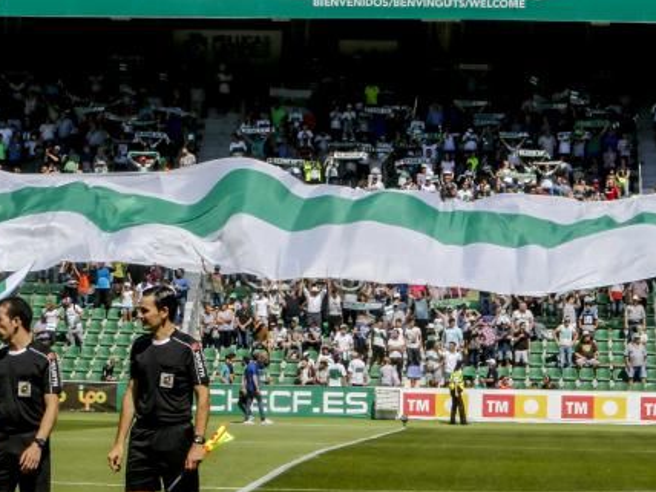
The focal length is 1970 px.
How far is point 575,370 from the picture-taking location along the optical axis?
46.4 m

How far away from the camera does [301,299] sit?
157 feet

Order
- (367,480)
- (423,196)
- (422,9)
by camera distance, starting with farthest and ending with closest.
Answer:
(422,9) → (423,196) → (367,480)

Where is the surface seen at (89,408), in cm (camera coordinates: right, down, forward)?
(-550, 375, 4555)

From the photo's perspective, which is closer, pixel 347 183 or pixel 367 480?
pixel 367 480

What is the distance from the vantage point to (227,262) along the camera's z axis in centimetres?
4314

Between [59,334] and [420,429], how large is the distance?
1040cm

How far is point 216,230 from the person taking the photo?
143 feet

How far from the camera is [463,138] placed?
53575 mm

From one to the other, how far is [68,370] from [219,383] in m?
3.63

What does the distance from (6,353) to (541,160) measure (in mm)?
39588

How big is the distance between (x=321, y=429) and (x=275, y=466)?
12569 mm

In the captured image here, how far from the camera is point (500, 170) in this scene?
51694 millimetres

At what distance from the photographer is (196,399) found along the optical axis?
45.0 ft

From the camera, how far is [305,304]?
47.8m

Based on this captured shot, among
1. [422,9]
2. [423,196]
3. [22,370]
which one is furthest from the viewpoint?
[422,9]

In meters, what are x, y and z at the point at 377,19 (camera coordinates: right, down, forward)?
(1.34, -6.11, 53.10)

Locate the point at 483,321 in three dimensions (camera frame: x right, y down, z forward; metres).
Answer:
(3.67, 1.77, 47.18)

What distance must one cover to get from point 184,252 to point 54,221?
3171 mm

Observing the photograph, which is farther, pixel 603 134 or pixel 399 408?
pixel 603 134

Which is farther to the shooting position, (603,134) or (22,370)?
(603,134)

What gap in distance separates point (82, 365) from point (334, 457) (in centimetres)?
1718

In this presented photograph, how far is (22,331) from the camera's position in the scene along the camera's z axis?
14.0 metres
